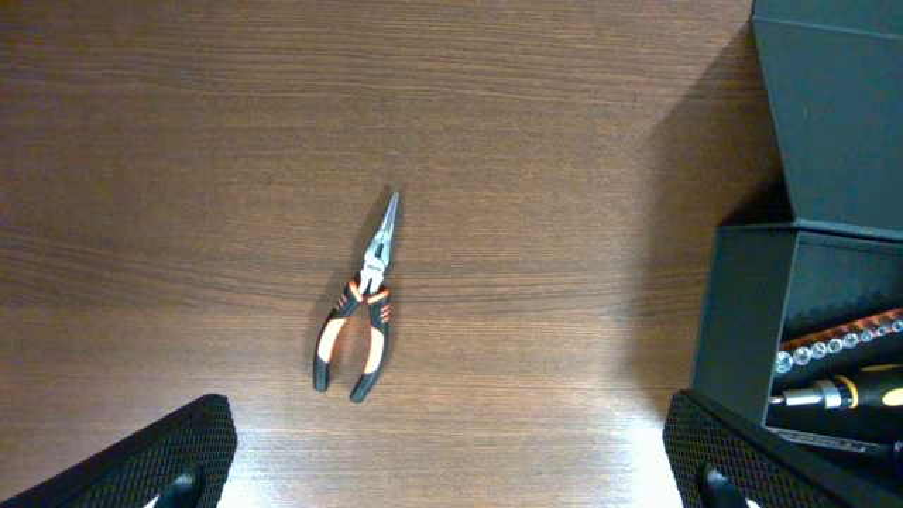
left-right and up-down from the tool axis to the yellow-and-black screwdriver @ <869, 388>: Right by 32 cm, then down by 18 cm.
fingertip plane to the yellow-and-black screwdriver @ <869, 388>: 20 cm.
